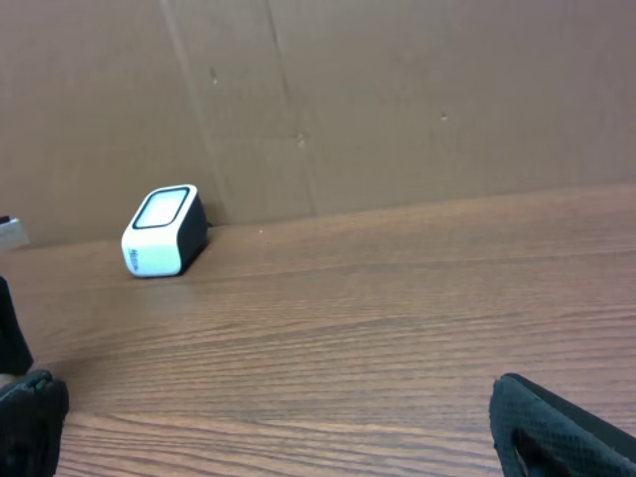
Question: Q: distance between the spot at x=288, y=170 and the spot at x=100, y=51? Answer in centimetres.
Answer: The distance is about 32.8 centimetres.

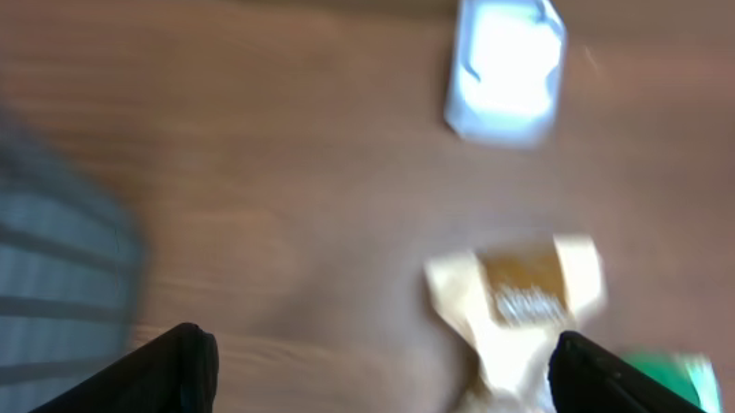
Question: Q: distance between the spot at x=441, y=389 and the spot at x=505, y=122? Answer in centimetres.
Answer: The distance is about 26.2 centimetres.

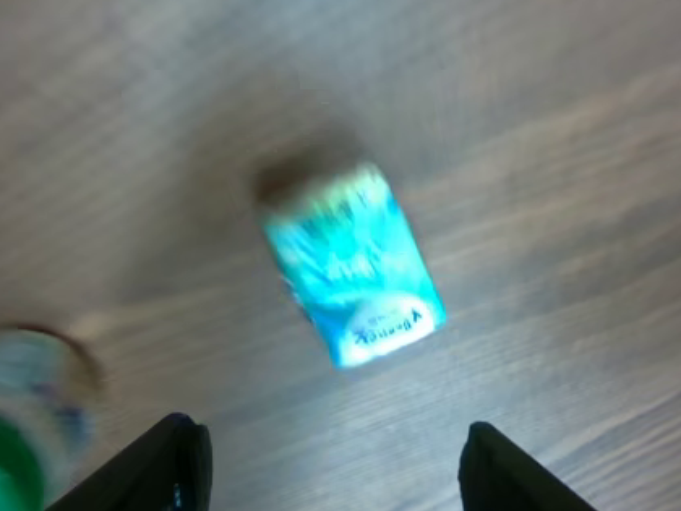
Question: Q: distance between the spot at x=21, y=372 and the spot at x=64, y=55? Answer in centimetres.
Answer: The distance is about 12.4 centimetres.

